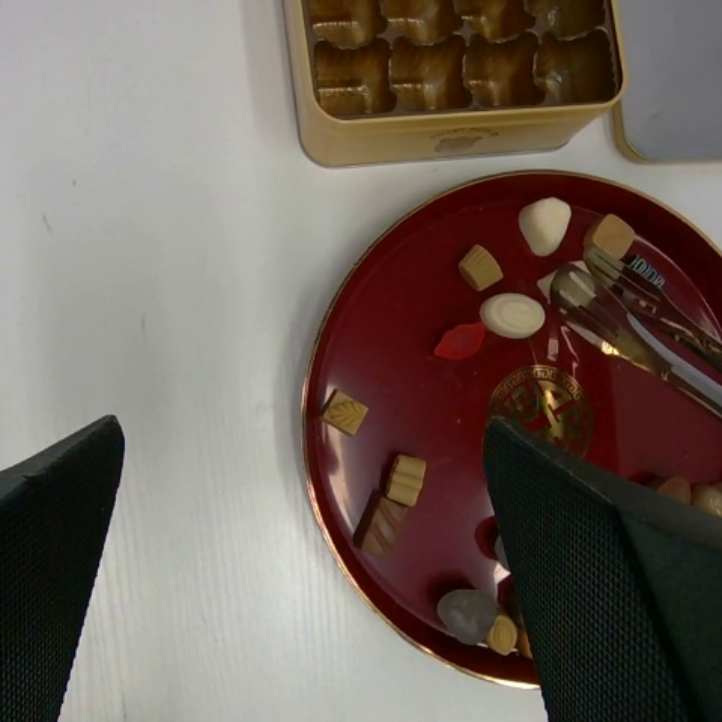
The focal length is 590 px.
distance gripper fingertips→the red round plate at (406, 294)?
About 226 mm from the red round plate at (406, 294).

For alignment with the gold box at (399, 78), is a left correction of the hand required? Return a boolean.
False

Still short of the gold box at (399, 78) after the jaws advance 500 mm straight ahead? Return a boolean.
False

